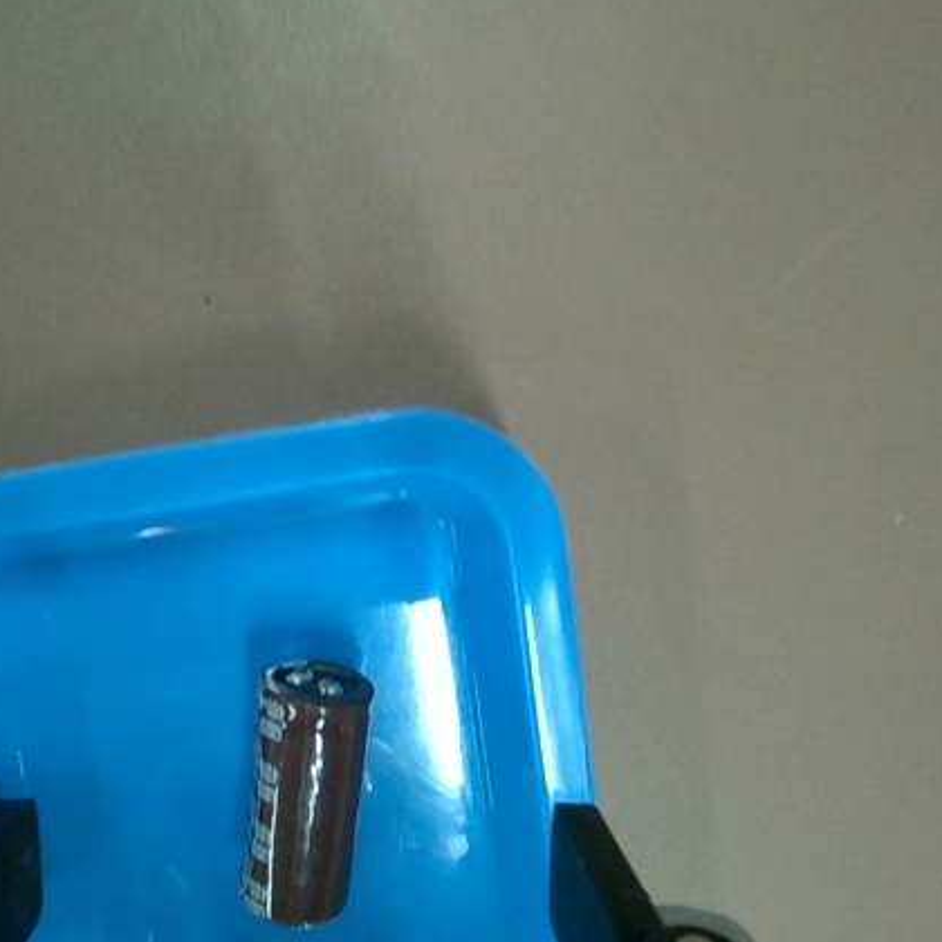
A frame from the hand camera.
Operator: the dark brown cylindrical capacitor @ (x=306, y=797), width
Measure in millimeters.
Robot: Best guess: 26 mm.
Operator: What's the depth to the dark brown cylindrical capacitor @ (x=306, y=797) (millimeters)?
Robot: Looks like 212 mm.
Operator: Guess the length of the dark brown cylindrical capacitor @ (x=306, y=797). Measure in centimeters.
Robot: Approximately 6.8 cm.
